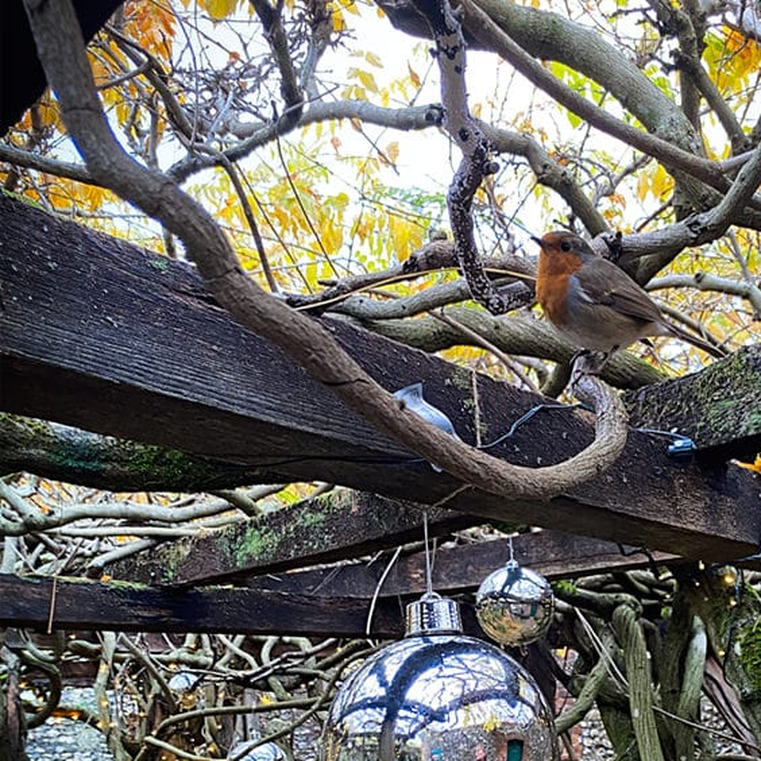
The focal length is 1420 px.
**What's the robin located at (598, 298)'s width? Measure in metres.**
0.056m.

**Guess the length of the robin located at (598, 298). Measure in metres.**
0.141m.

